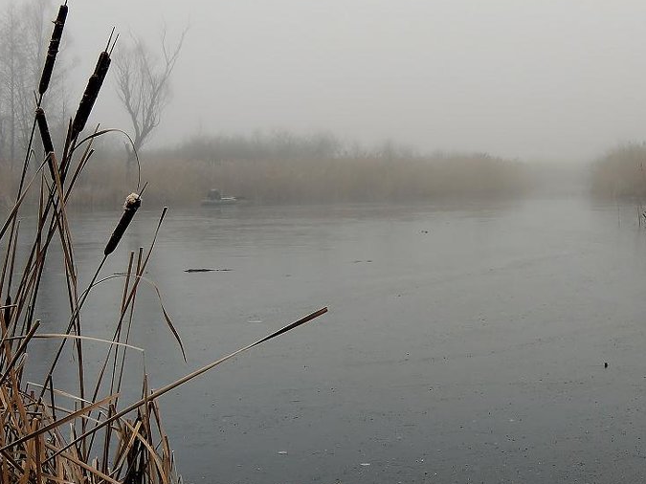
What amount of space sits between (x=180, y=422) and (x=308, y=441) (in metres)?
0.73

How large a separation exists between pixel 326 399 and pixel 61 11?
3182mm

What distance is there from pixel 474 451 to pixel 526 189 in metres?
33.8

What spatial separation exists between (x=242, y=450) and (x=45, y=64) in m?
2.51

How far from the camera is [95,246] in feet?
39.9

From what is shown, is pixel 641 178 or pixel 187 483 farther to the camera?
pixel 641 178

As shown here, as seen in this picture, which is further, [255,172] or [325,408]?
[255,172]

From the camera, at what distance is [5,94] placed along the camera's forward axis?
114ft

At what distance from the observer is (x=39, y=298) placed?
24.4ft

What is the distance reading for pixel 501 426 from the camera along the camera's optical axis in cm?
379

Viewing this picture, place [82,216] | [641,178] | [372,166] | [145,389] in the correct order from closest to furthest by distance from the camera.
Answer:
[145,389], [82,216], [641,178], [372,166]

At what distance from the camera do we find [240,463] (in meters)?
3.42

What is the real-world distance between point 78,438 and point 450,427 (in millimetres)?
2604

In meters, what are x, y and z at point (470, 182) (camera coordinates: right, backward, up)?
(5.65, -32.23, 2.29)

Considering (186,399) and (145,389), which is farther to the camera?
(186,399)

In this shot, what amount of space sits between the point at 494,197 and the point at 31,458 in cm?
3038

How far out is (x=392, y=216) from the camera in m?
18.8

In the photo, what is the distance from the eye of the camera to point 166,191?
2876 centimetres

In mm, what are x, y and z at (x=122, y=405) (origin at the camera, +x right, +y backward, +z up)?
(-997, -4333, -815)

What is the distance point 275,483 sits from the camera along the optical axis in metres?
3.17

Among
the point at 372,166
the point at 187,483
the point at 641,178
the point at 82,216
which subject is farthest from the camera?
the point at 372,166

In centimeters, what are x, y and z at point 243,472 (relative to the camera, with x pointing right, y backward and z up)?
(-30, -332, -89)

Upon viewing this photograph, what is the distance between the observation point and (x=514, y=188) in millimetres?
34269
